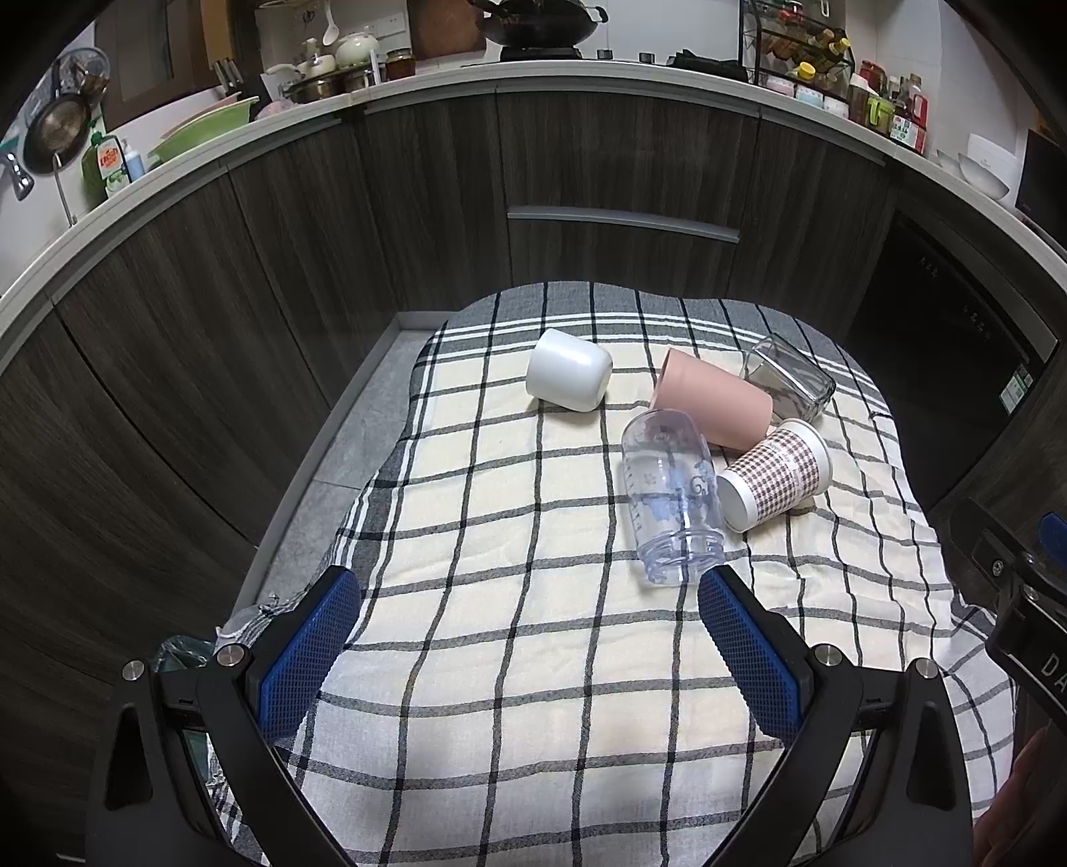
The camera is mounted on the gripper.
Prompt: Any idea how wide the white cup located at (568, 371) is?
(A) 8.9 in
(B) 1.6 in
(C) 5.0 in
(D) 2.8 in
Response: (D) 2.8 in

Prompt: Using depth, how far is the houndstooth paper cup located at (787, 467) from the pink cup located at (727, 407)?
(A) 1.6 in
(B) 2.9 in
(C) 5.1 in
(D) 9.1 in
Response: (B) 2.9 in

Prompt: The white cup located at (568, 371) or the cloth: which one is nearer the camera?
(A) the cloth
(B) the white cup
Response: (A) the cloth

